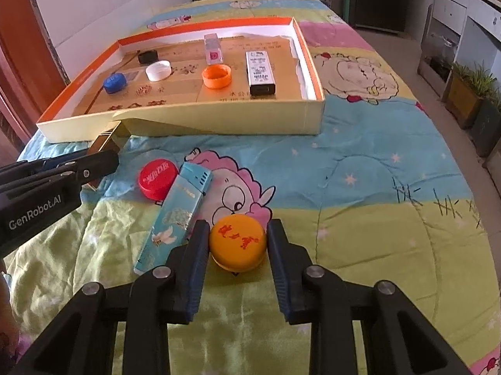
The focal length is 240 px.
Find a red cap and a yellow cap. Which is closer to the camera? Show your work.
Red cap: at (156, 178), depth ≈ 15.8 cm
Yellow cap: at (238, 237), depth ≈ 11.4 cm
Compare the depths: 11.4 < 15.8
Answer: yellow cap
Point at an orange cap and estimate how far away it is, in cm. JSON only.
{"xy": [217, 76], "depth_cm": 24.4}
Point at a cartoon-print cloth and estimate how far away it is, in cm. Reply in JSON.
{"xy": [374, 194], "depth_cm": 14.4}
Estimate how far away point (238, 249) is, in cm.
11.0
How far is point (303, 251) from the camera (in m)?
0.095
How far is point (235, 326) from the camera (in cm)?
10.2
